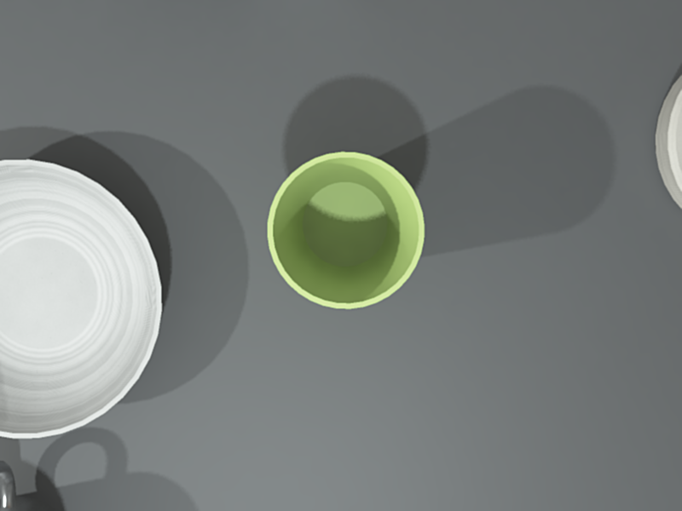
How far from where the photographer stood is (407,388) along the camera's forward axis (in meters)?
0.733

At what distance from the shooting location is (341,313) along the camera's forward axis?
2.394ft

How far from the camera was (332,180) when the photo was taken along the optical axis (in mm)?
702

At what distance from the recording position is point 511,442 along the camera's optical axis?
73.5 centimetres

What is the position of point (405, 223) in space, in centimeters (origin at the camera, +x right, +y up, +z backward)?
(4.0, 2.0, -65.6)

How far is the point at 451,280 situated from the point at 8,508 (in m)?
0.334

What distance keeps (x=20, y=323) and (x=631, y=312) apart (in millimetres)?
417

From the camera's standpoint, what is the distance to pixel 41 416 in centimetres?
69.8

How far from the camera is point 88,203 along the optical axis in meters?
0.700

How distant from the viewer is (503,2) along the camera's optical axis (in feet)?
2.350

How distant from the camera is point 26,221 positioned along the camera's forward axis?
0.719 m

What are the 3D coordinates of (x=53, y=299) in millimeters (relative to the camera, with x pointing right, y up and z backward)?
(-196, -30, -725)

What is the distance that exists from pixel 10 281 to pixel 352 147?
250 millimetres

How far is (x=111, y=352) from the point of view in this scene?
71.5 centimetres

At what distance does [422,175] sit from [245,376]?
18.4 centimetres

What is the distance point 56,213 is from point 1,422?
0.142 m

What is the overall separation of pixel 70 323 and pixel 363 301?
22.6cm

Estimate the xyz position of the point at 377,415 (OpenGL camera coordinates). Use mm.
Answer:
(25, -110, -734)
